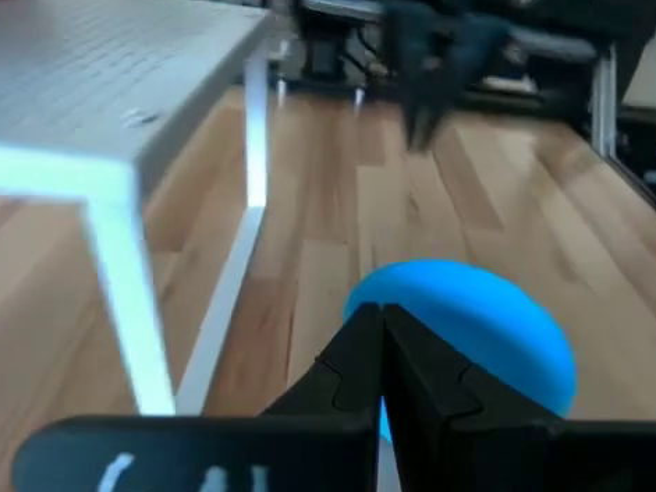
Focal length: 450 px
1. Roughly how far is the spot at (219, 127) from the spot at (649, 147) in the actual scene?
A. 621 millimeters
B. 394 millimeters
A
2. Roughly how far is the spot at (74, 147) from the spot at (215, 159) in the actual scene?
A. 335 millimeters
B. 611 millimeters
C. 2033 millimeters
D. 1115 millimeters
A
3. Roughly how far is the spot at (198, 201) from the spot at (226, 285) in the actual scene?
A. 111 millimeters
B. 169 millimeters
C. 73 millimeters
A
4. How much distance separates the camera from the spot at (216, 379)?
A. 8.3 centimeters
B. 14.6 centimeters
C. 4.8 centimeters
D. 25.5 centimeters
D
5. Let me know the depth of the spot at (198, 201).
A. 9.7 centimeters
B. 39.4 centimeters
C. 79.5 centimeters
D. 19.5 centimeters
B
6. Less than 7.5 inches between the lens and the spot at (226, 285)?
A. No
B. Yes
A
